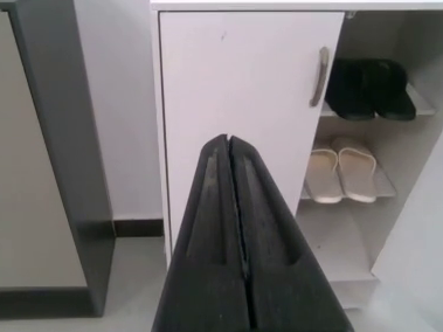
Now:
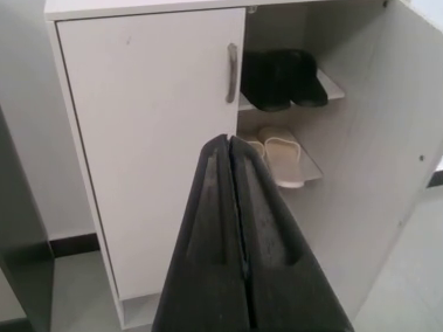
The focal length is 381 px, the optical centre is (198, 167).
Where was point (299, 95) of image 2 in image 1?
[385, 107]
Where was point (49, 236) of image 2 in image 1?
[114, 216]
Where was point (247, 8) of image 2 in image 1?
[345, 13]
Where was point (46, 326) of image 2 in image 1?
[102, 299]
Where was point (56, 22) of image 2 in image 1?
[159, 12]
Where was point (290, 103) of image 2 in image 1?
[374, 114]
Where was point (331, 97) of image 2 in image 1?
[420, 113]
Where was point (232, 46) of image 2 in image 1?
[324, 49]
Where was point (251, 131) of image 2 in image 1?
[325, 139]
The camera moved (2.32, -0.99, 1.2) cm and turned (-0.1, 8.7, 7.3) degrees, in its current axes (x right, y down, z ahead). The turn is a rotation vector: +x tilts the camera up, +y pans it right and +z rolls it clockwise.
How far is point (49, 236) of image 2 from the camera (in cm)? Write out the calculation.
Match in image 1: (114, 216)
Lens distortion: small
Corrected for the turn = (114, 216) rotated by (0.1, -8.7, -7.3) degrees = (58, 232)
Shift in x = 58 − 49 = 9 px, too small to triangulate
Depth ≈ 99.1 cm
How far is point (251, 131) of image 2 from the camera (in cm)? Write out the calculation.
Match in image 1: (325, 139)
Lens distortion: small
Corrected for the turn = (325, 139) rotated by (0.1, -8.7, -7.3) degrees = (259, 128)
Shift in x = 259 − 251 = 8 px, too small to triangulate
Depth ≈ 91.0 cm
